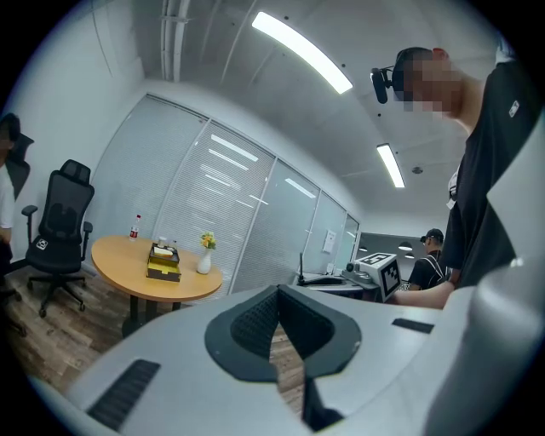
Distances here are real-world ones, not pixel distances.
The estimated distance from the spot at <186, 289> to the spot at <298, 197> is 1.94 metres.
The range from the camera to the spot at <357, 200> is 3.17 metres.
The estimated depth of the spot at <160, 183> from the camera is 1.17 metres.
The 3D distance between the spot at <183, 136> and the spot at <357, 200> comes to 3.97 metres.
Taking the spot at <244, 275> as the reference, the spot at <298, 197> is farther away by 0.42 metres.
